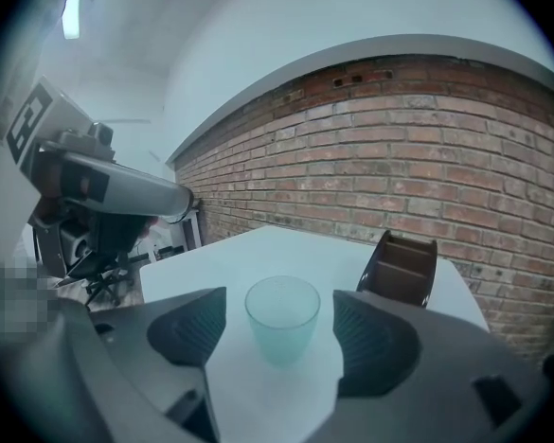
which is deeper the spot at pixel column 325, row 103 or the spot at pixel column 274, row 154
The spot at pixel column 274, row 154.
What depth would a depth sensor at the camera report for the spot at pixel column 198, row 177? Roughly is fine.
About 1.3 m.
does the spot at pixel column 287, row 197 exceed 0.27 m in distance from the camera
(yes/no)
Yes.
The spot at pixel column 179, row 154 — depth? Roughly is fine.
About 1.5 m.
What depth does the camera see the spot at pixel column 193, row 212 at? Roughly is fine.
About 1.3 m.
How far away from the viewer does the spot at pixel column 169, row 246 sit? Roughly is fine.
About 1.8 m.
